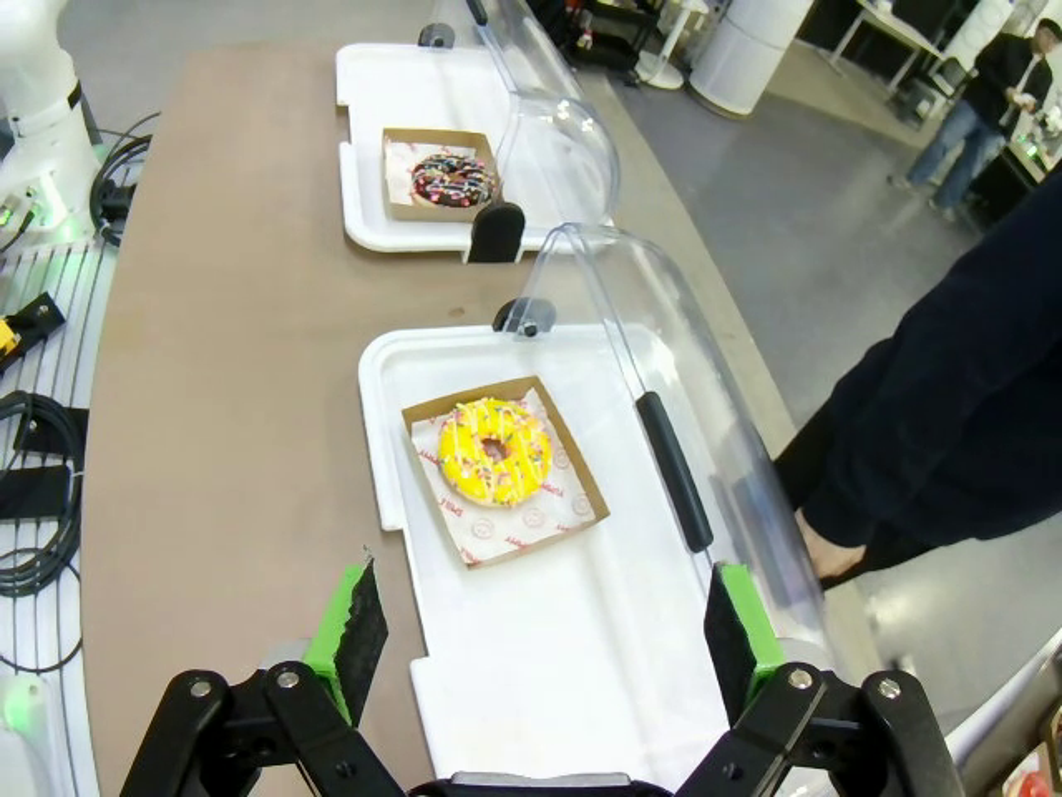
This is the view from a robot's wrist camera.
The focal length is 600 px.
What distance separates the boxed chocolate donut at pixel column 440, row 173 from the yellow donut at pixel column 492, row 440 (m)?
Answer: 0.327 m
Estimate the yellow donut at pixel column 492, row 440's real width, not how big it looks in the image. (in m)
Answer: 0.092 m
